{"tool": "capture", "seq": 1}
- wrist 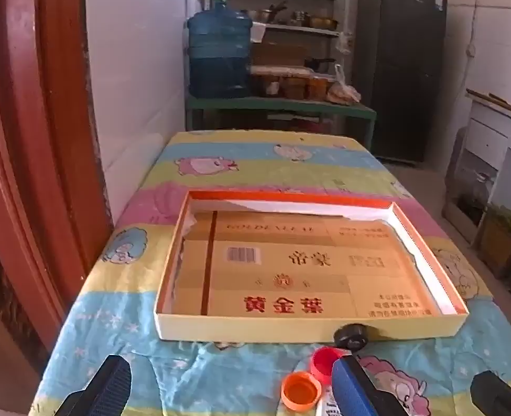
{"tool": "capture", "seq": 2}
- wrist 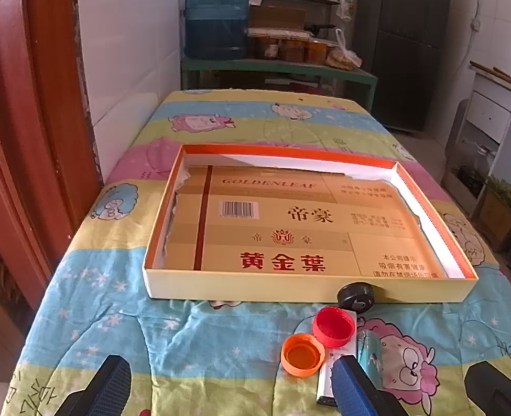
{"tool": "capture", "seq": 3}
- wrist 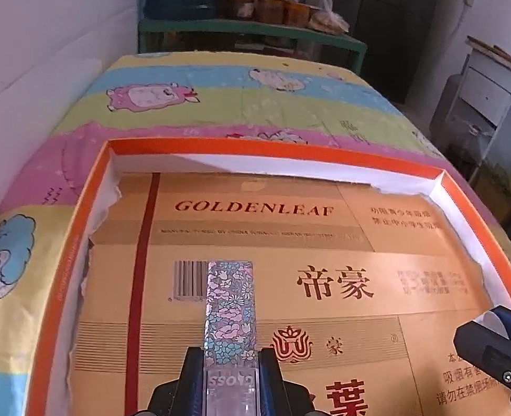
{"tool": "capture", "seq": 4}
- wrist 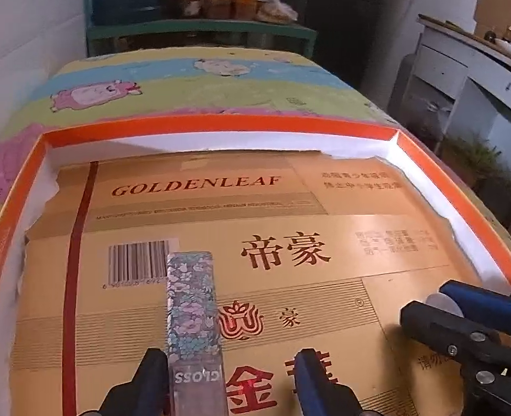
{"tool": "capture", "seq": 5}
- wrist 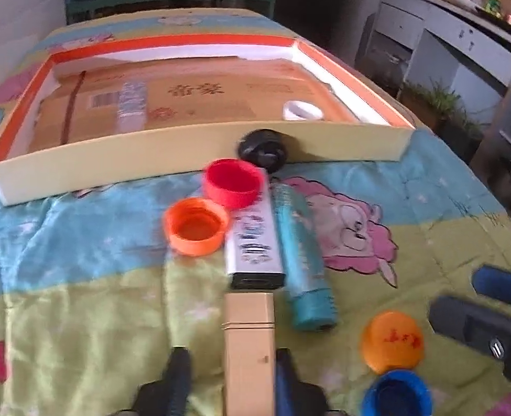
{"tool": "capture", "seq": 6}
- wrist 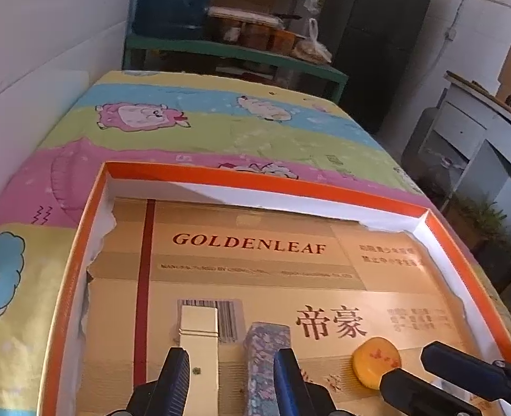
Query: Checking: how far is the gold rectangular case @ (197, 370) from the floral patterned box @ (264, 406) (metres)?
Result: 0.033 metres
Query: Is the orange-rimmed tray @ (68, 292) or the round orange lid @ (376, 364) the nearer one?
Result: the orange-rimmed tray
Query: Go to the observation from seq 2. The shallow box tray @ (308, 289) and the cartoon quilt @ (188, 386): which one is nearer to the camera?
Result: the cartoon quilt
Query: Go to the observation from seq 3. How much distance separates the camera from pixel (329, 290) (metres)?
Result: 0.179 metres
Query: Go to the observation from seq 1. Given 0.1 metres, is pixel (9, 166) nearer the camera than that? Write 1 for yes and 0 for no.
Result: 0
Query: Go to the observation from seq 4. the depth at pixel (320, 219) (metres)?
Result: 0.197 metres
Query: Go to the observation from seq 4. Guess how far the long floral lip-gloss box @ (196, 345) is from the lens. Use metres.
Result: 0.104 metres
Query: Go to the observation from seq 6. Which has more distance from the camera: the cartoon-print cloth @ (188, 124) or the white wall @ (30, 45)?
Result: the cartoon-print cloth
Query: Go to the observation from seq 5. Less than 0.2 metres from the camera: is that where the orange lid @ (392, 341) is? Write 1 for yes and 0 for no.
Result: 1
